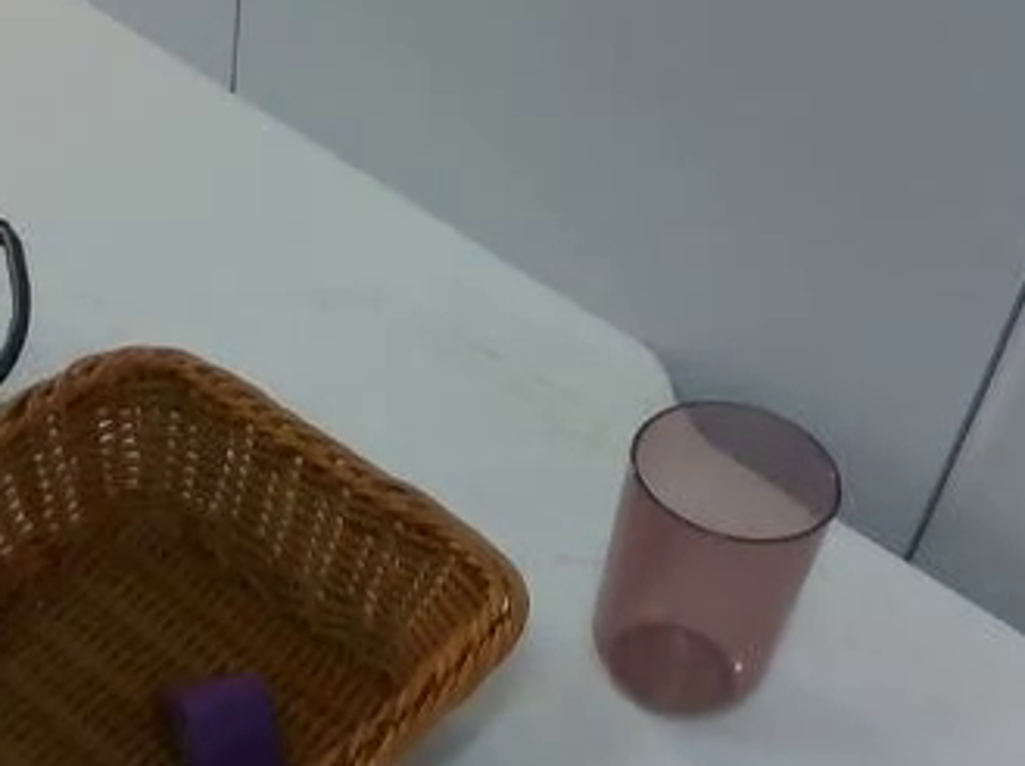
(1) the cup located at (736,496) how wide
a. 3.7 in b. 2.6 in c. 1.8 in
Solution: b.
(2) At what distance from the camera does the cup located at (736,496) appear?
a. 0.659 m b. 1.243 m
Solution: a.
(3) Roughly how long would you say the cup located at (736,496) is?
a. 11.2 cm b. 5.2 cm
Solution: a.
